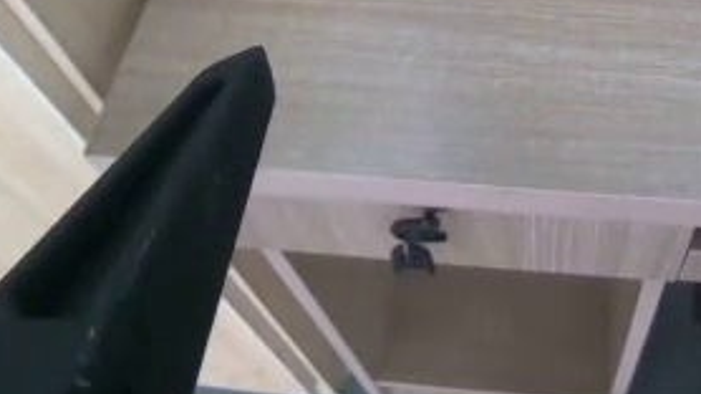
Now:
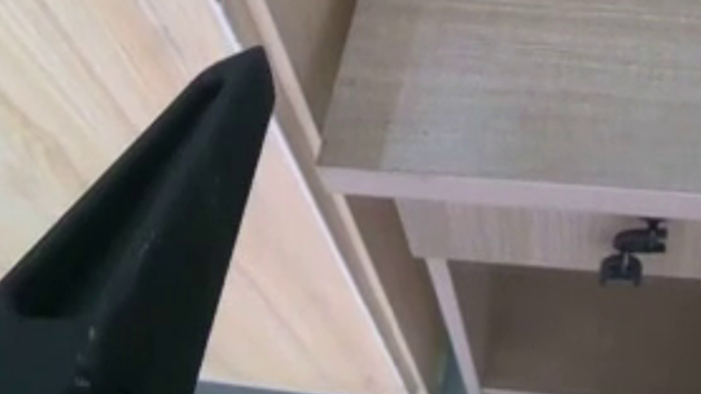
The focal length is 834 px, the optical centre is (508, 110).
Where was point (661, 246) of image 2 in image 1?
[442, 235]
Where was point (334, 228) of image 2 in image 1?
hidden
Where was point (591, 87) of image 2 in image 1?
[364, 75]
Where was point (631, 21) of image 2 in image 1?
[416, 11]
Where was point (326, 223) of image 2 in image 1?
hidden
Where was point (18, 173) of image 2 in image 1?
out of view
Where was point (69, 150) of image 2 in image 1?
out of view
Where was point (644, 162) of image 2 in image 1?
[403, 149]
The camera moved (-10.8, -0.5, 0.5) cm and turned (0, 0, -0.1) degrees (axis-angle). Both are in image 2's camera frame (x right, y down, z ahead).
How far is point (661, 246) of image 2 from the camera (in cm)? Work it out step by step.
Same point in image 1: (442, 235)
Lens distortion: small
Without the rotation = (442, 235) rotated by (0, 0, 0.1) degrees = (442, 235)
Shift in x = 442 - 661 = -219 px
Pixels from centre = 442 - 508 = -66 px
Depth = (focal length · move right - pixels from centre · move ahead) / shift = (834 · (-10.8) - (-66) · 0.5) / (-219) = (-9007.2 - (-33)) / (-219) = -8974.2 / (-219) = 41.0 cm
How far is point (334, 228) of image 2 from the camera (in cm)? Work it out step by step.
Same point in image 1: hidden, so can't triangulate
Estimated depth ≈ 48.9 cm
